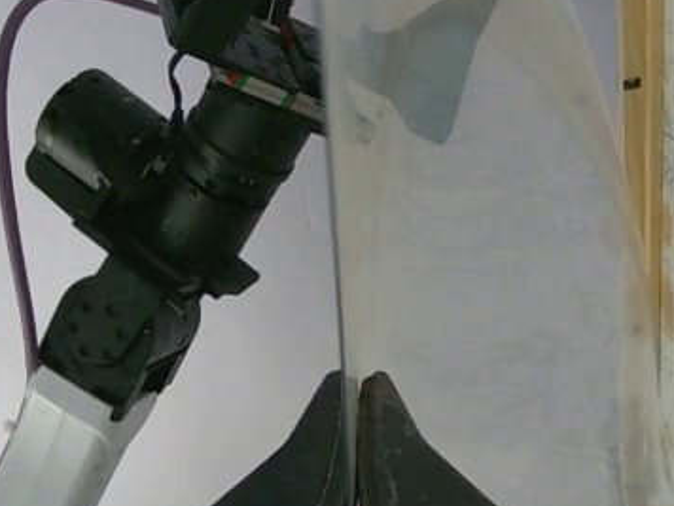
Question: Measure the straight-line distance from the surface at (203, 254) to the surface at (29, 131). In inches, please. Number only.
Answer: 10.0

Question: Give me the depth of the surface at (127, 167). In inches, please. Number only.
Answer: 16.7

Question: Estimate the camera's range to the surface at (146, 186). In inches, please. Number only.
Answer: 16.8

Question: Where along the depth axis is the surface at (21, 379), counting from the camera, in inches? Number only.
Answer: 28.8

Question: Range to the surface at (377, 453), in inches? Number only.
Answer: 3.9

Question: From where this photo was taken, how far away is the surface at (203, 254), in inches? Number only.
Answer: 17.0

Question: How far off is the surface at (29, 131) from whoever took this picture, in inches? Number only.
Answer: 24.1

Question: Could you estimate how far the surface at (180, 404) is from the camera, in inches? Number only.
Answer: 28.2

